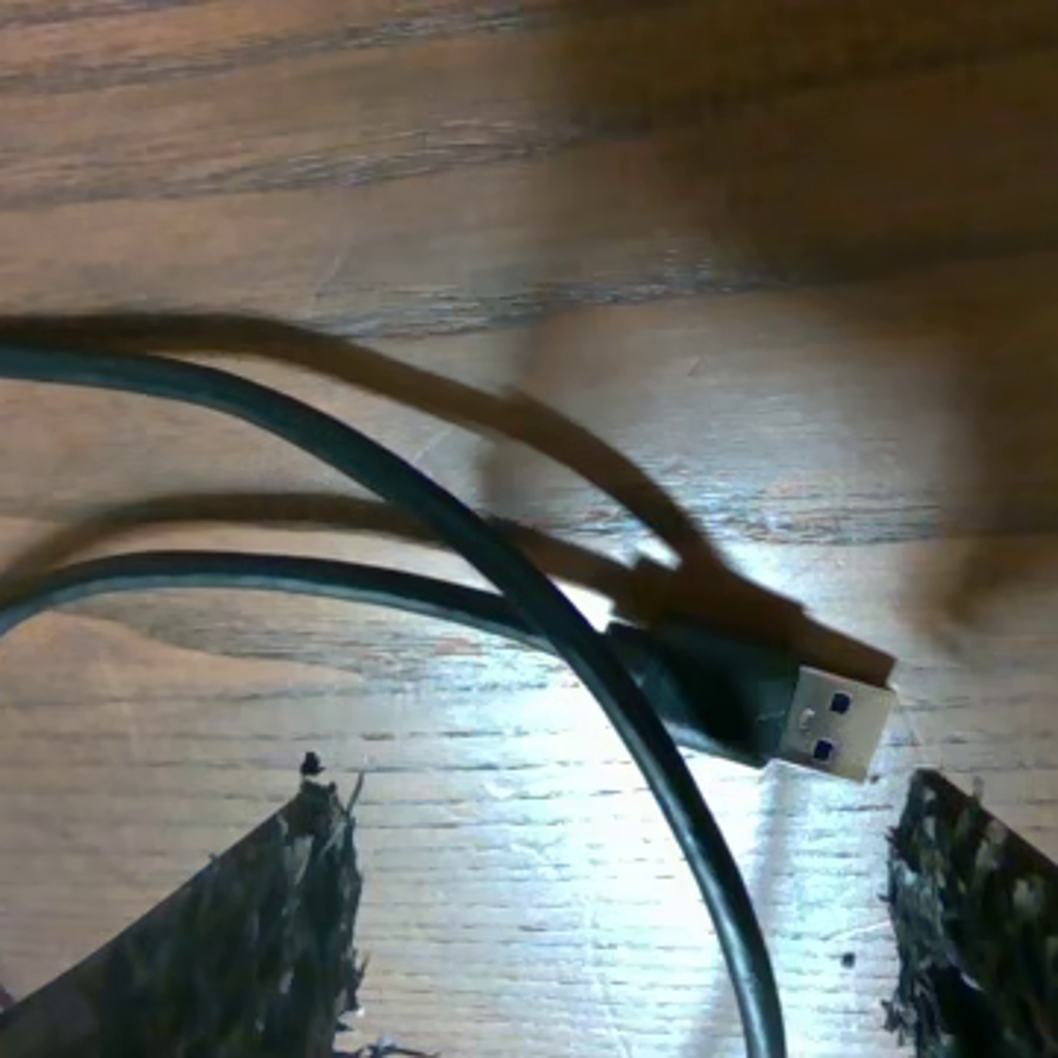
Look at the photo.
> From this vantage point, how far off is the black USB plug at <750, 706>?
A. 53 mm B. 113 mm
B
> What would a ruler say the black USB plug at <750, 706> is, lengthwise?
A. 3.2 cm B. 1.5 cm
A
